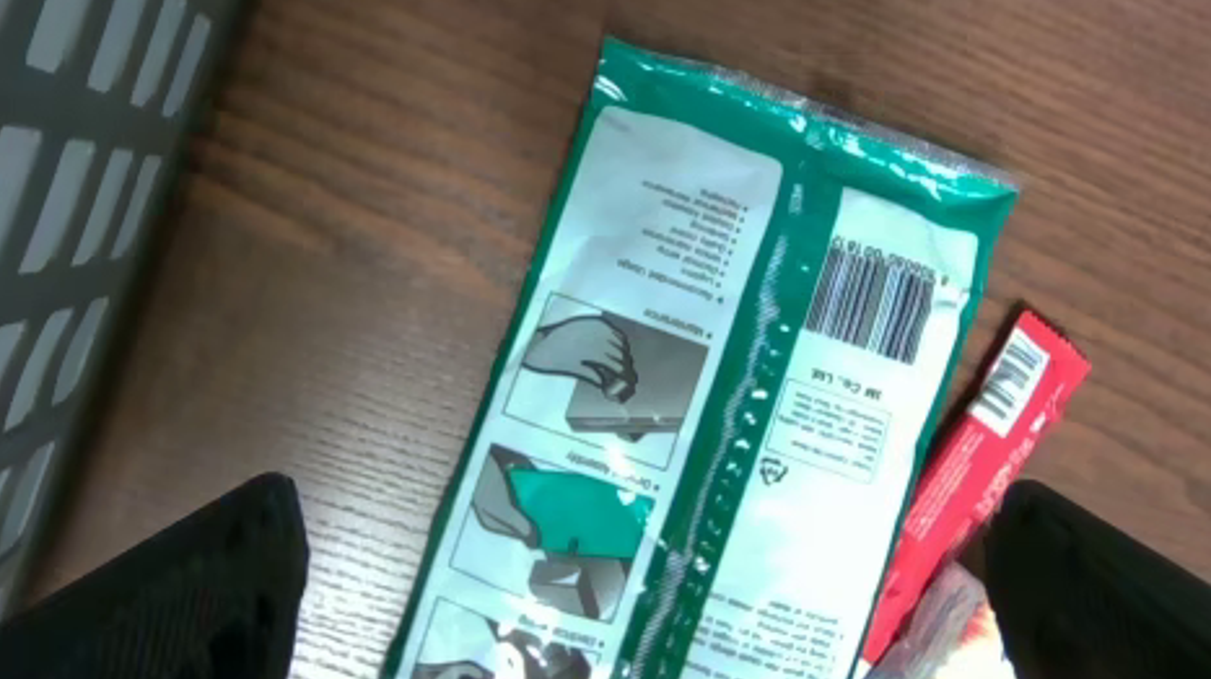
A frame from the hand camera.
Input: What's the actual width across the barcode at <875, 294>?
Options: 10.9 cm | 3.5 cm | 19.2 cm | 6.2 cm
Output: 3.5 cm
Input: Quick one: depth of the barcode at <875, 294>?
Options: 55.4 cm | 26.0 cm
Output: 26.0 cm
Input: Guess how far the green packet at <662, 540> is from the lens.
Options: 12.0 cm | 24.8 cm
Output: 24.8 cm
